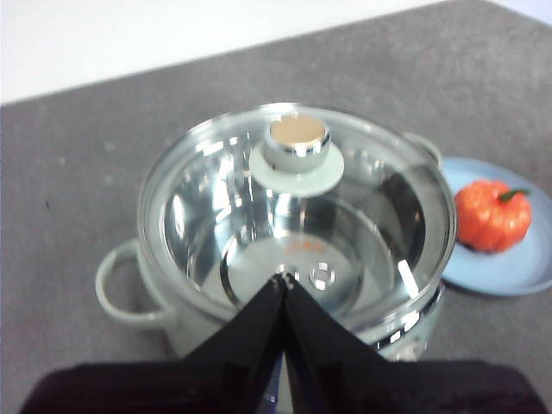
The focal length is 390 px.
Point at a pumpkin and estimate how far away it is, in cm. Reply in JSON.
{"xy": [492, 213], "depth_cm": 40.1}
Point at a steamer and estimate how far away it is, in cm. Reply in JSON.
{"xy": [200, 327], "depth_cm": 25.0}
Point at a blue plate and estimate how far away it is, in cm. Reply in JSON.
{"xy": [517, 272], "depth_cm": 41.3}
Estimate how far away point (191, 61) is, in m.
0.756
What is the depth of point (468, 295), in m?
0.401
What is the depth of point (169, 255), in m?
0.279
